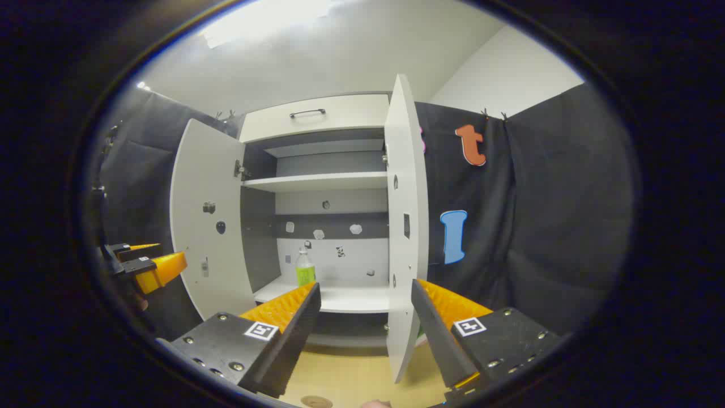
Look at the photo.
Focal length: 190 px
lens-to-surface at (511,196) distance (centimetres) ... 79.9
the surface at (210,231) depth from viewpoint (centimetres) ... 32.1
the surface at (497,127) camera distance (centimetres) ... 80.7
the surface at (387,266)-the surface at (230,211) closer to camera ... surface at (230,211)
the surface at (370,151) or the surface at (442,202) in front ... surface at (370,151)
